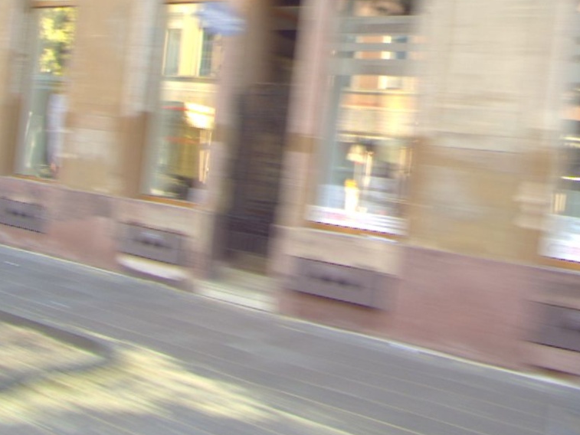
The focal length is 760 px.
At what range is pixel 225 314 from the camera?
24.6 ft

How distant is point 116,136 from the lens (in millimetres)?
9105

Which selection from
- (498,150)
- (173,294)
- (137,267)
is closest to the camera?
(498,150)

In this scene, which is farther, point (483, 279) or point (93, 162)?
point (93, 162)

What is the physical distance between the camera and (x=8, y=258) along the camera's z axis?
31.4ft

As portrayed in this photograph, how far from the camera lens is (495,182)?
20.2ft

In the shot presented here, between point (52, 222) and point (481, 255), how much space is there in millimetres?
5676

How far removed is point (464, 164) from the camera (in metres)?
6.34

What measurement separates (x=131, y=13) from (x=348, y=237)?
12.9ft

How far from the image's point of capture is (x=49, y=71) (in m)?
10.9

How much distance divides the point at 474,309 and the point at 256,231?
9.55 ft

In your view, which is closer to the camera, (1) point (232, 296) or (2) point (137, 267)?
(1) point (232, 296)

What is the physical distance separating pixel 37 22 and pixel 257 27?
3.79m

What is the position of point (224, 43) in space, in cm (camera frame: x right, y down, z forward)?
(-66, -176, 809)

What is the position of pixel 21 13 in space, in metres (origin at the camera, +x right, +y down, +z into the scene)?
(-3.44, -2.56, 10.40)

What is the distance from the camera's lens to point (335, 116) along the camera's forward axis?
7.68 m

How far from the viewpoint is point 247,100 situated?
27.1 feet

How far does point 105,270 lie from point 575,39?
5.81 metres

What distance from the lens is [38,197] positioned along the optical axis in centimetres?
990

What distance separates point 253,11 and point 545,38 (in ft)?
11.5

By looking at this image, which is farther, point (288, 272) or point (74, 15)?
point (74, 15)

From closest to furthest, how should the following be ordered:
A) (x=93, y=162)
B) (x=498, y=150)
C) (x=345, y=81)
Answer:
1. (x=498, y=150)
2. (x=345, y=81)
3. (x=93, y=162)

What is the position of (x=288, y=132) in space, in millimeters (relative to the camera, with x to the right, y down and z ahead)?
(-1, -1022, 9517)
